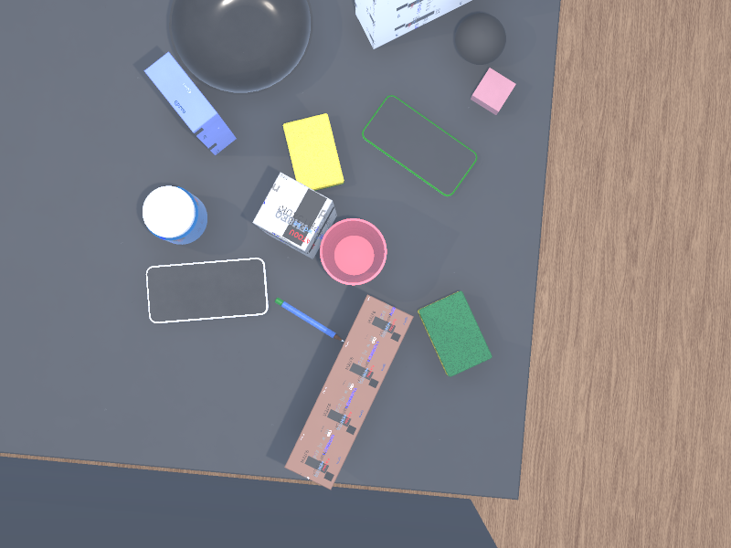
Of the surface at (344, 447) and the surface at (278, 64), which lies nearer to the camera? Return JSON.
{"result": "surface at (344, 447)"}
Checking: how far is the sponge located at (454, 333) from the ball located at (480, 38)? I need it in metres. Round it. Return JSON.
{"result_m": 0.4}
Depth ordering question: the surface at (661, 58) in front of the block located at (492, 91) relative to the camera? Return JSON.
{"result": false}
